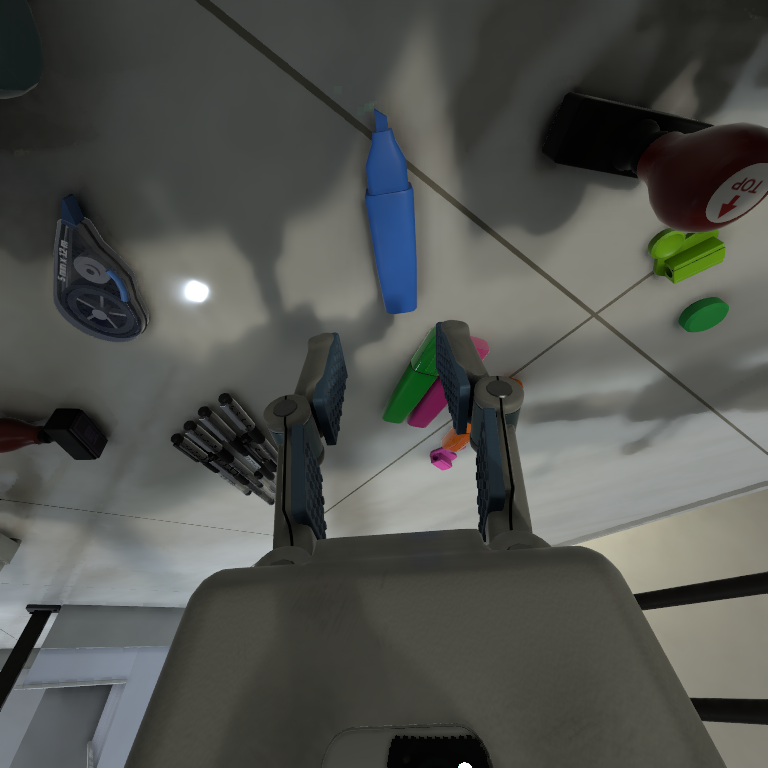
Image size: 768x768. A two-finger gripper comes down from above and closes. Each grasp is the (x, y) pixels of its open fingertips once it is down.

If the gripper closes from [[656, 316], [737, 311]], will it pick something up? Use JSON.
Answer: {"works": true}

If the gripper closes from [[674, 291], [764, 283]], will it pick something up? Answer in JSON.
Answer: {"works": false, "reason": "slips"}

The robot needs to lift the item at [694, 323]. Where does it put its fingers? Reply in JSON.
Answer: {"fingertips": [[663, 334], [738, 286]]}

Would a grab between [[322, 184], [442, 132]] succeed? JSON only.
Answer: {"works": true}

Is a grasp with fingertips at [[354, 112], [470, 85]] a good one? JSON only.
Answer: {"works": false, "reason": "slips"}

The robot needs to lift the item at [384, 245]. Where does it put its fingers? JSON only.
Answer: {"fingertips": [[351, 233], [434, 219]]}

